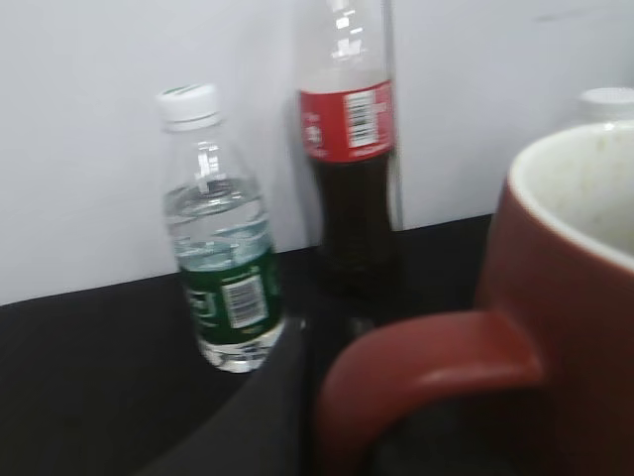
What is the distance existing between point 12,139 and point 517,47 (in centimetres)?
39.6

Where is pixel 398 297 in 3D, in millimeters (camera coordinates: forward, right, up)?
(354, 59, -55)

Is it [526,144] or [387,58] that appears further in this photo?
[526,144]

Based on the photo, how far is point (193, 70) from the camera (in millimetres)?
362

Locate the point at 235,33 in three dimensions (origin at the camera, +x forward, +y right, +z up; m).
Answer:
(0.357, -0.060, 0.137)

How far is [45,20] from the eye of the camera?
33.3 cm

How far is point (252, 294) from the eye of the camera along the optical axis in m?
0.283

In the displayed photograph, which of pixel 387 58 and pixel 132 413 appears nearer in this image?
pixel 132 413

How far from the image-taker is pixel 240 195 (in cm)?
27.0

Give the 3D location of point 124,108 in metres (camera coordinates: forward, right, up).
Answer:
(0.364, -0.143, 0.084)

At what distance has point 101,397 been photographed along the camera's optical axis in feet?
0.980

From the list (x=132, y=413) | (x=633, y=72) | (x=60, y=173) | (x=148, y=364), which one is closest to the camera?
(x=132, y=413)

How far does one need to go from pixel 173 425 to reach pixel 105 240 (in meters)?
0.188

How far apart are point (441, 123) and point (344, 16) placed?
0.150m

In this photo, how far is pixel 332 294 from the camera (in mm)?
367

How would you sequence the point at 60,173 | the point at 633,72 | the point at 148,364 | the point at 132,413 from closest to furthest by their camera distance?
the point at 132,413 → the point at 148,364 → the point at 60,173 → the point at 633,72

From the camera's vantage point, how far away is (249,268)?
277 mm

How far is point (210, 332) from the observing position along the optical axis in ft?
0.958

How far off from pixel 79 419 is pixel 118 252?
0.509 feet

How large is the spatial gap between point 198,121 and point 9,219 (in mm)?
228

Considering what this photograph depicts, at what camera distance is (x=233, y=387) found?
293 mm

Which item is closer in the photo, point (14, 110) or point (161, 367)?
point (161, 367)

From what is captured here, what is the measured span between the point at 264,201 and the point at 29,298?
213 millimetres
